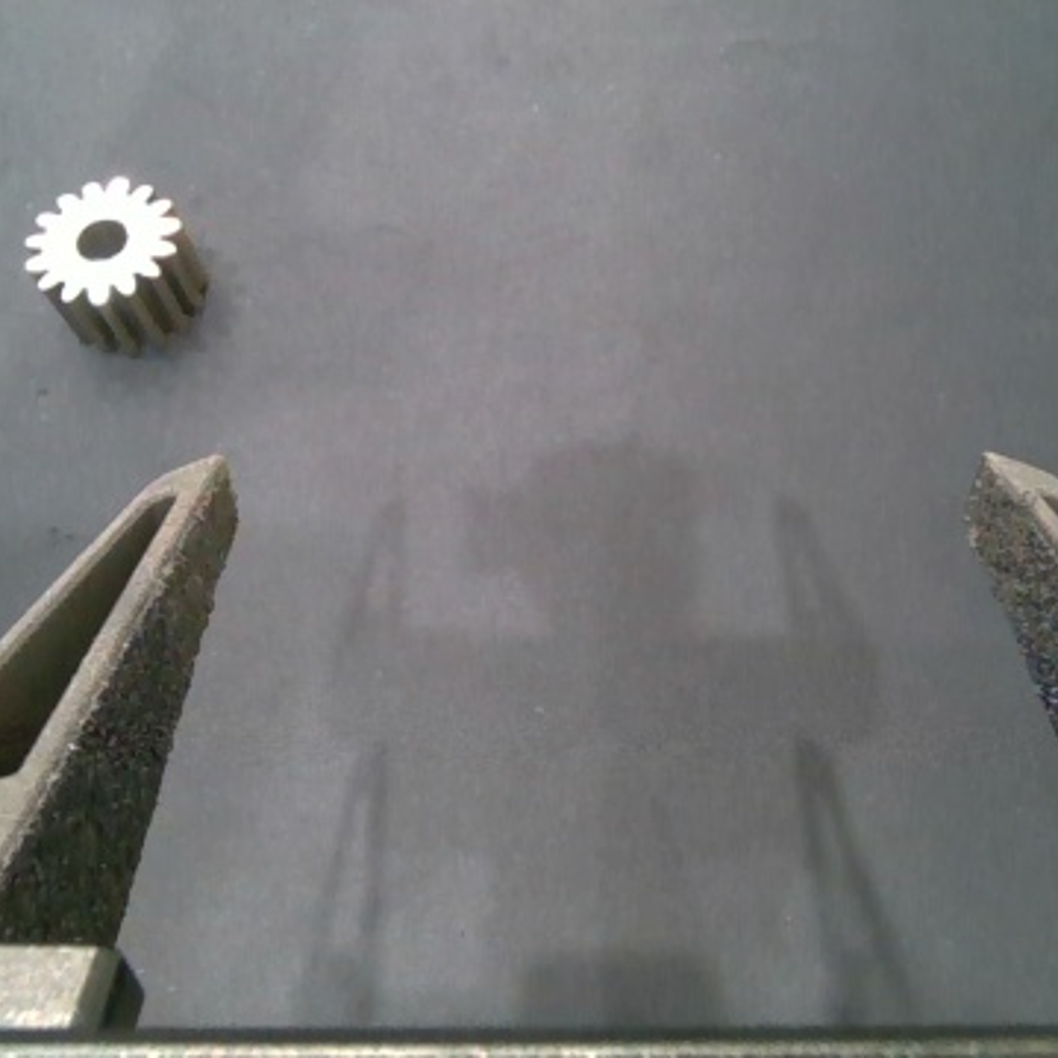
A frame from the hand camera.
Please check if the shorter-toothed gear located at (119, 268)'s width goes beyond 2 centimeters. yes
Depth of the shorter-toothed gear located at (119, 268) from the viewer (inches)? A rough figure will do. around 10 inches
